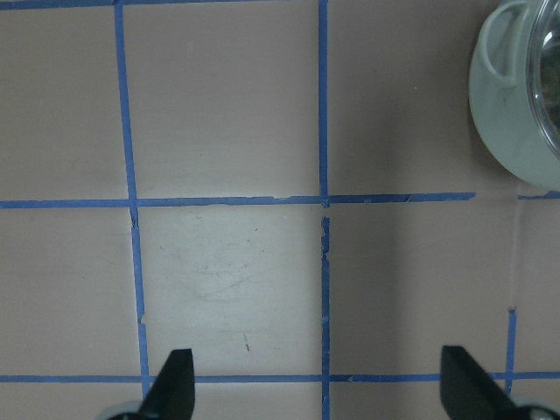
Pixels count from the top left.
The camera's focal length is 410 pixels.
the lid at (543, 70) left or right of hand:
right
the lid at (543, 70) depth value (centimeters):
36.5
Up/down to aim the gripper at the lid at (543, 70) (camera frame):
up
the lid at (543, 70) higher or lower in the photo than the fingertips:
higher
